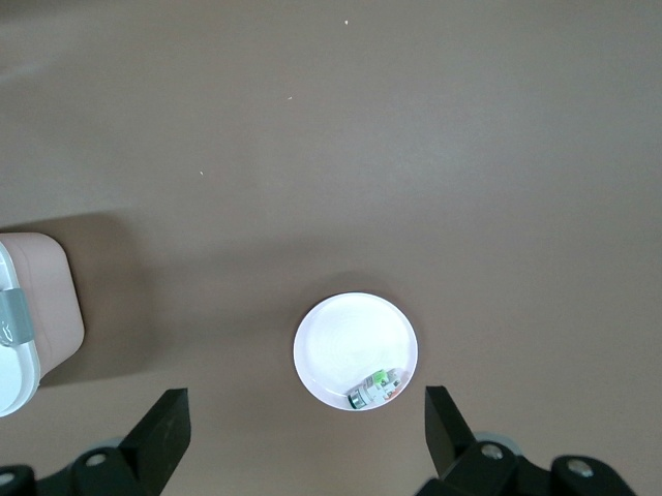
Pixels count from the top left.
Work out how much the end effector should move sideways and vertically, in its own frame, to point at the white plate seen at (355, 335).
right by 4.8 centimetres; down by 11.9 centimetres
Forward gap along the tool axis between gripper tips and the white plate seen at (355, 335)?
42.8 centimetres
